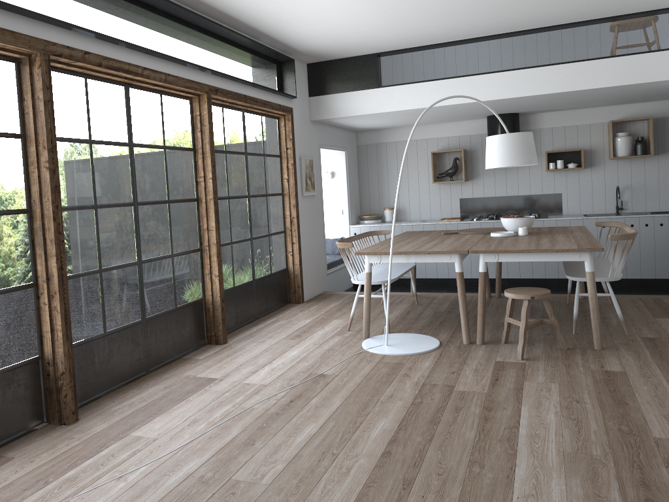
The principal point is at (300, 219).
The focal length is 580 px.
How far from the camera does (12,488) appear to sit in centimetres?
267

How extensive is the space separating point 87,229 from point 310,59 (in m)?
3.96

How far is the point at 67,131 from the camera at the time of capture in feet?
12.0

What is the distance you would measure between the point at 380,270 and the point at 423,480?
3.30m

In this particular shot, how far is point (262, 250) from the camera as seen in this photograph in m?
6.12

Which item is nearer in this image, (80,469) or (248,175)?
(80,469)

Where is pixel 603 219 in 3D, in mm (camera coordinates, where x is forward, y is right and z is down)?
(7122, 3728, -1)

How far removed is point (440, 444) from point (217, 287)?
8.63 feet

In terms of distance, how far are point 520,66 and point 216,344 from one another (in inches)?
169

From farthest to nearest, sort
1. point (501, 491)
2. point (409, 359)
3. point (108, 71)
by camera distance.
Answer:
point (409, 359) > point (108, 71) > point (501, 491)

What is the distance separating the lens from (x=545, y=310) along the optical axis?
5576 millimetres

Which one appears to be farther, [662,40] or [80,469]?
[662,40]

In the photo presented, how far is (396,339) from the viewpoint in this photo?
15.7 feet

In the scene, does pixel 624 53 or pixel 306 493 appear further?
pixel 624 53

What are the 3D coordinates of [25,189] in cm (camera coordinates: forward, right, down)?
(334, -160, -18)

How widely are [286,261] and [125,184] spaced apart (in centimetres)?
283

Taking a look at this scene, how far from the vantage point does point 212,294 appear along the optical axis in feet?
16.5

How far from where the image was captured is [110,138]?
13.2 feet

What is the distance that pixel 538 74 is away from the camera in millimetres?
6082

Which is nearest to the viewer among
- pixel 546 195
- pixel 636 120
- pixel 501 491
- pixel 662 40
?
pixel 501 491

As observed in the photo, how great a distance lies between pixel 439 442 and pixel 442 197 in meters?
5.90

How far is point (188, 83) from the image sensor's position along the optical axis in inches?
184

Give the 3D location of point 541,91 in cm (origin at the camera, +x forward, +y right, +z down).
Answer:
(608, 252, -136)
